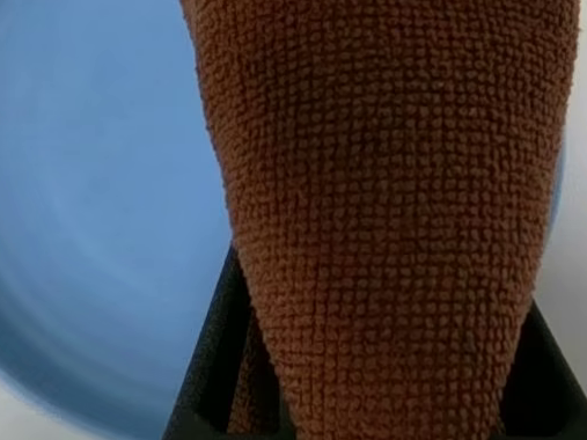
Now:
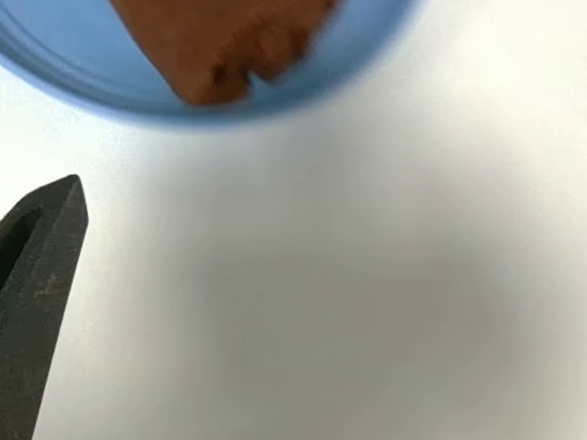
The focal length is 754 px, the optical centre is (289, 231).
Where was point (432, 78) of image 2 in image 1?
hidden
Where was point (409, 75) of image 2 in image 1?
hidden
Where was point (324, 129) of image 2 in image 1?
out of view
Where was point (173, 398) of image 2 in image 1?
out of view
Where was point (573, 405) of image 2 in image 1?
out of view
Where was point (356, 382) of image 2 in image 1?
out of view
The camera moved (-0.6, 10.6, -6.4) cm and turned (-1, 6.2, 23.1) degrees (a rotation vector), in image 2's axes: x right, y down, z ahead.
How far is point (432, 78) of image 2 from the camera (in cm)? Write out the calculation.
In image 1: hidden, so can't triangulate
Estimated depth: about 32.7 cm
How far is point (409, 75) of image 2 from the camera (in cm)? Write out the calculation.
In image 1: hidden, so can't triangulate
Estimated depth: about 32.4 cm
